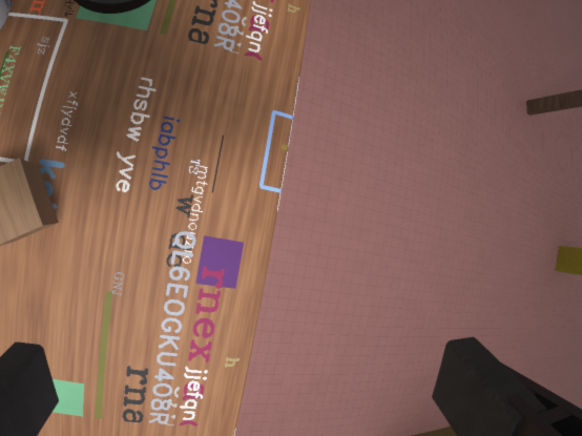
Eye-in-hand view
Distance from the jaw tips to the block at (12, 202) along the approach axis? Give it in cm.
~12.9cm
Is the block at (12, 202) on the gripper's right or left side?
left
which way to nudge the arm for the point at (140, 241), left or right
left
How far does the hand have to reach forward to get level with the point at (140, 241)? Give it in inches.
~7.9in
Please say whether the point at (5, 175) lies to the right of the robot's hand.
no
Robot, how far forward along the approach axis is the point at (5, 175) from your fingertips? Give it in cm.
~13.1cm
